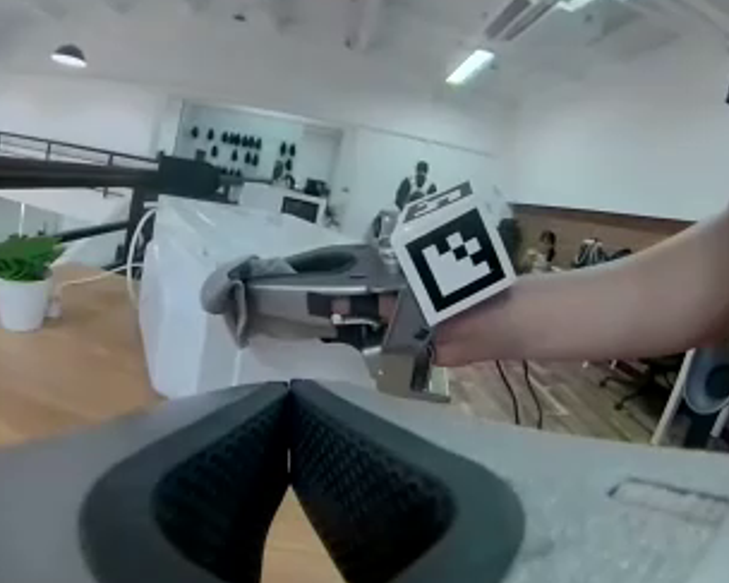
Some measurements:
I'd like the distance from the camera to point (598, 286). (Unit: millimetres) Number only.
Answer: 260
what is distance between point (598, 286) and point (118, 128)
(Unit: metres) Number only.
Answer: 6.417
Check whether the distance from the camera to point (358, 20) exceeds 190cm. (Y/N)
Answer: Y
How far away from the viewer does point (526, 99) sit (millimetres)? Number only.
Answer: 4943
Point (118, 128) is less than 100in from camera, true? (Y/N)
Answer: N
